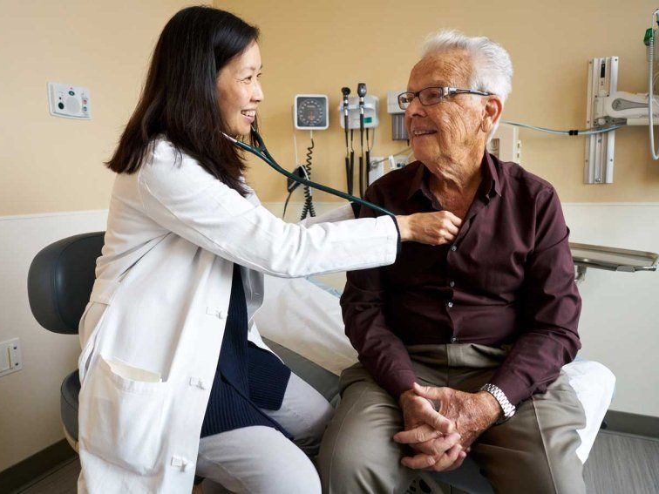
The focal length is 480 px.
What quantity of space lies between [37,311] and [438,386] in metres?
1.01

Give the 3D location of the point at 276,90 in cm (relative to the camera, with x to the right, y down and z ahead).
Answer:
(-28, -82, 252)

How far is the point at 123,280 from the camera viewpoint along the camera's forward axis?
1.01 m

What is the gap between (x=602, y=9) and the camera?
1820 millimetres

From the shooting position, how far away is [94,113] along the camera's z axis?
194cm

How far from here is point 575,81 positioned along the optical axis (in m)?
1.90

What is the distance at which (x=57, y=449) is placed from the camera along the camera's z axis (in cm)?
187

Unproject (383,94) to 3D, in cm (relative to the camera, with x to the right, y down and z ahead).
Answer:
(26, -72, 226)

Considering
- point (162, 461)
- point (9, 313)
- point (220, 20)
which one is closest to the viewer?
point (162, 461)

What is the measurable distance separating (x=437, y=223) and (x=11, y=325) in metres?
1.51

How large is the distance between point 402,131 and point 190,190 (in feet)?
4.87

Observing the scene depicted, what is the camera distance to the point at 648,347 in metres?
1.91

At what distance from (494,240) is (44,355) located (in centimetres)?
166

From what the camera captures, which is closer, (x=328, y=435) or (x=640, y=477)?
(x=328, y=435)

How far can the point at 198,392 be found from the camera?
929 millimetres

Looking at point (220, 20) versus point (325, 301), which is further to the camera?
point (325, 301)

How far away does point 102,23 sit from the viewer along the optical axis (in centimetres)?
196

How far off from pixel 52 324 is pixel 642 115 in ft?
6.52

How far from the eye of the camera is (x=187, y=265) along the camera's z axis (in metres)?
1.03

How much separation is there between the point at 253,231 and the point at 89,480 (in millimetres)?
561

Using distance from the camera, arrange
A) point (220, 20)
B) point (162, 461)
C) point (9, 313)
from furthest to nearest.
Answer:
point (9, 313) → point (220, 20) → point (162, 461)

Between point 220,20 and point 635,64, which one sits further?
point 635,64

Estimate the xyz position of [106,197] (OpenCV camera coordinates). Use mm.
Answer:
(-934, -209, 2031)
